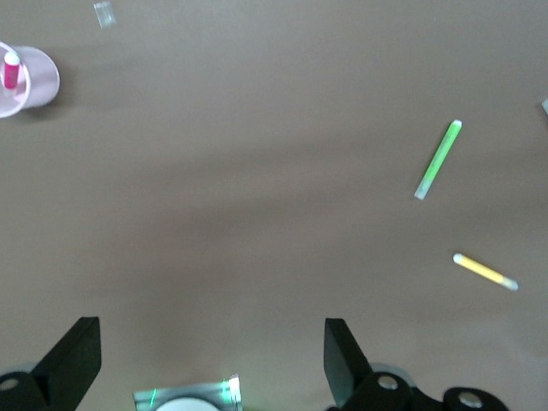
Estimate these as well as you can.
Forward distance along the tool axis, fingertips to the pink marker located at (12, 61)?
28.6 cm
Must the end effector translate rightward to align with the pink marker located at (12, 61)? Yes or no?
no
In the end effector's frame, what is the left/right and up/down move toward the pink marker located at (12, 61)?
left: 25.1 cm / up: 17.6 cm
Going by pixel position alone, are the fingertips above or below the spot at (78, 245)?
below
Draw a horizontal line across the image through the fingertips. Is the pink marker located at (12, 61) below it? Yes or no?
no
